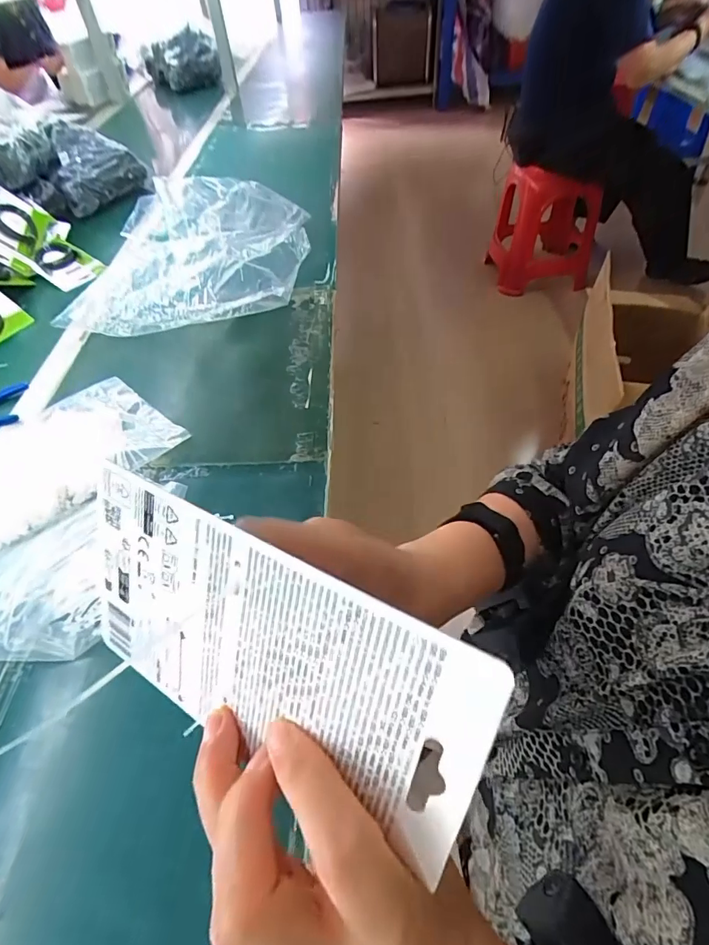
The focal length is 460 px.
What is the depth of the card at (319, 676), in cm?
17.1
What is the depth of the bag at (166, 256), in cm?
81.7
